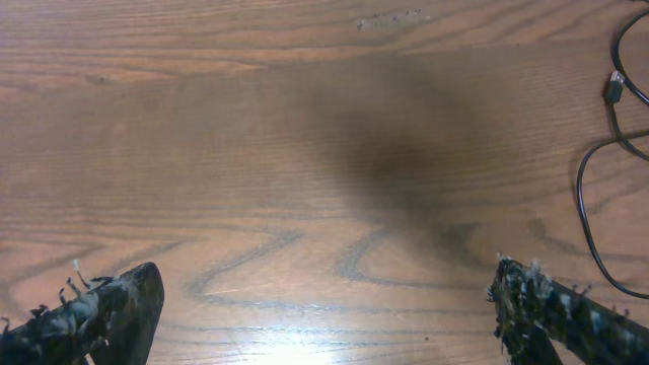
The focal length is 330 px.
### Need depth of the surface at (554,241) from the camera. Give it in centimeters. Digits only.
28

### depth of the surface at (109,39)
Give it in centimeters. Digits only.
38

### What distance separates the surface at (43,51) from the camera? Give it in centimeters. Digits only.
38

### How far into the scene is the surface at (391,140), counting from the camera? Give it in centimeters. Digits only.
32

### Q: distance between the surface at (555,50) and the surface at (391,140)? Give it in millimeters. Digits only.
192

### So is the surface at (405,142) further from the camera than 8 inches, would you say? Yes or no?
Yes.

